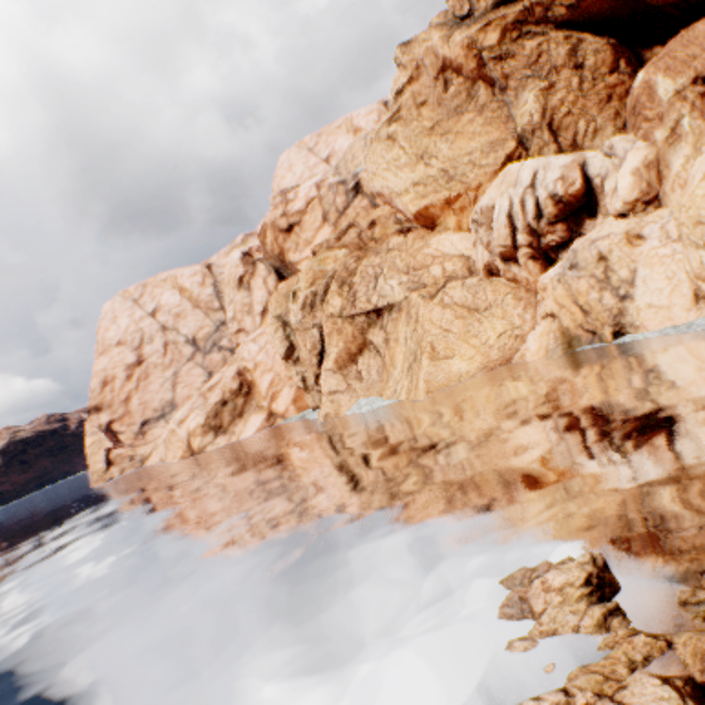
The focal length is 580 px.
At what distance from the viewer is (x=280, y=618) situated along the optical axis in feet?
51.7

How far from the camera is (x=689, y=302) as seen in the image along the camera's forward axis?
31418 mm

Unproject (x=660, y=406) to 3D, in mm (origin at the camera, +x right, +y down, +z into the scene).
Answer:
(11114, 1988, 20200)

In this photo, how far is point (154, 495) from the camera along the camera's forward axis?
50145 millimetres

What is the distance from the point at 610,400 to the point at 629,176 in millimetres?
18386

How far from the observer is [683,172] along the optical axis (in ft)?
107

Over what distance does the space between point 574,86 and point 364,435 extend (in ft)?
98.1

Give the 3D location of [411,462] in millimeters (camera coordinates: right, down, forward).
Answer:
(2787, 5185, 26379)

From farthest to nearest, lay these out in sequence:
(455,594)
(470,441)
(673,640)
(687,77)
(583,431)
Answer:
(687,77) > (470,441) > (583,431) > (455,594) > (673,640)

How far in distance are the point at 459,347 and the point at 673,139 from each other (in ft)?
64.3

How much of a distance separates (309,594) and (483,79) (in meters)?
45.1

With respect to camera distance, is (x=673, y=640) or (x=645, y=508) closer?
(x=673, y=640)

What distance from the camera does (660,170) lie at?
35180 mm

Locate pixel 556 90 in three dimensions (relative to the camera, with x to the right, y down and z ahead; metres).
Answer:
(15.29, -19.16, 44.91)

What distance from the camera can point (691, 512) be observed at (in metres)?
12.3

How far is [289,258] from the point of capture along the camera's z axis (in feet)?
255

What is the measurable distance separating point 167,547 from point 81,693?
1337cm

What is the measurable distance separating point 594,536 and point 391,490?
36.9 feet

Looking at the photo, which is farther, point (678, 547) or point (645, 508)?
point (645, 508)

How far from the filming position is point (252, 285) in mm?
81877

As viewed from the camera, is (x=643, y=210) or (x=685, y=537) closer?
(x=685, y=537)

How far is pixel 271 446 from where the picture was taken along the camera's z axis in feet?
168

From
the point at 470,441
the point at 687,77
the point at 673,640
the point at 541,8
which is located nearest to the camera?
the point at 673,640
